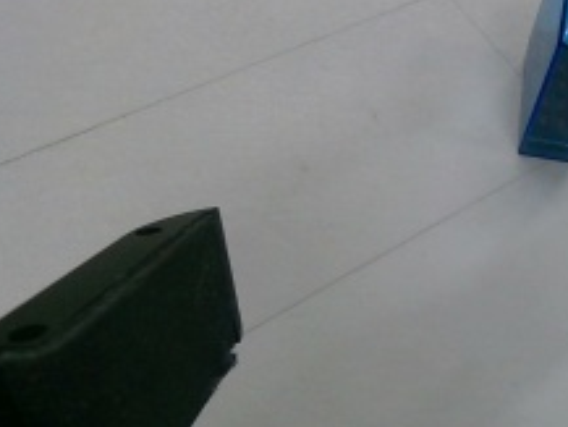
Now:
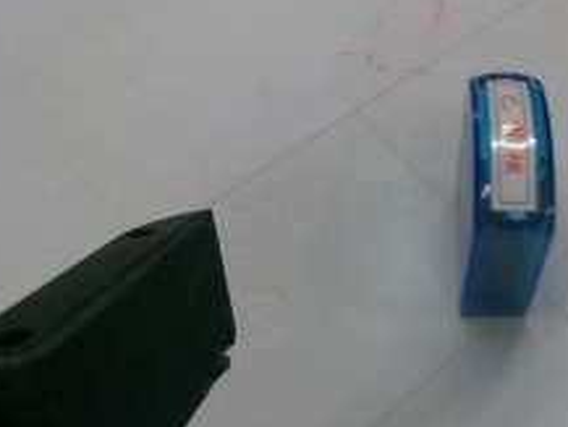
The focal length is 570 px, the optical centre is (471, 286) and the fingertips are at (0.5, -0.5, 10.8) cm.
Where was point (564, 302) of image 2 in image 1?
out of view
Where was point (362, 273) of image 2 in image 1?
[440, 110]
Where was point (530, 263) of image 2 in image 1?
out of view
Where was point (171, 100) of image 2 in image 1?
out of view
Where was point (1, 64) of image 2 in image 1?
out of view
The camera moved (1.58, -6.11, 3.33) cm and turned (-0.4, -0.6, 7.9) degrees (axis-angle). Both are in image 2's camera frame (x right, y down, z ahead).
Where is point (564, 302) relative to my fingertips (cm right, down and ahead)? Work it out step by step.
In image 1: out of view, so can't triangulate
Estimated depth ≈ 18.0 cm
Right of the camera = (x - centre x) * depth / focal length = (564 - 471) * 18.0 / 570 = 2.9 cm
Down from the camera = (y - centre y) * depth / focal length = (302 - 286) * 18.0 / 570 = 0.5 cm
Offset = (right, down, depth) - fingertips = (2.9, 0.5, 18.0) - (0.5, -0.5, 10.8) = (2.4, 1.0, 7.2) cm
Between the fingers? no
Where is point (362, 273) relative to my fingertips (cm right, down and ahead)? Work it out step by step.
In image 1: (440, 110)
Lens distortion: small
Without the rotation = (440, 110) rotated by (0.4, 0.6, -7.9) degrees = (422, 111)
Disparity in y = 111 - 273 = -162 px
Pixels from centre = 111 - 286 = -175 px
Depth = (focal length * move down - pixels from centre * move ahead) / disparity = (570 * (-6.11) - (-175) * 3.33) / (-162) = (-3482.7 - (-582.75)) / (-162) = -2899.95 / (-162) = 17.9 cm
Right of the camera = (x - centre x) * depth / focal length = (362 - 471) * 17.9 / 570 = -3.4 cm
Down from the camera = (y - centre y) * depth / focal length = (273 - 286) * 17.9 / 570 = -0.4 cm
Offset = (right, down, depth) - fingertips = (-3.4, -0.4, 17.9) - (0.5, -0.5, 10.8) = (-3.9, 0.1, 7.1) cm
Between the fingers? no
